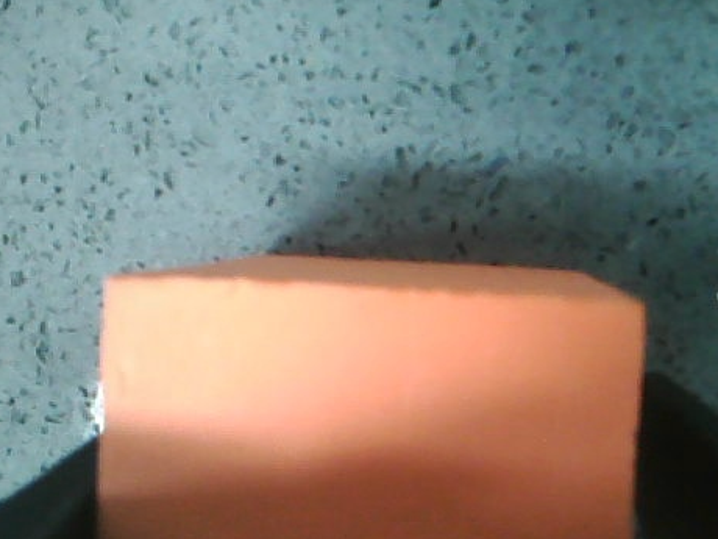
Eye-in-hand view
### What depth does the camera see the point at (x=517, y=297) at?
About 8.1 centimetres.

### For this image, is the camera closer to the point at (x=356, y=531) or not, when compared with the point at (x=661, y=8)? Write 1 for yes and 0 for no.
1

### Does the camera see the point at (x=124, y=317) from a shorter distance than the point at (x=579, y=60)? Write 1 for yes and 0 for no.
1

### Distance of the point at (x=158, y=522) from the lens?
About 8.6 centimetres.

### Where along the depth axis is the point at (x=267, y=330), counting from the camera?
About 8.4 centimetres.

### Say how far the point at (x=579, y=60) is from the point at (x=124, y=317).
About 9.3 centimetres.

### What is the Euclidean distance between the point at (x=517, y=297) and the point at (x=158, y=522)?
About 4.6 centimetres.

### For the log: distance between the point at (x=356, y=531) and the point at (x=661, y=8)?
About 10.5 centimetres.

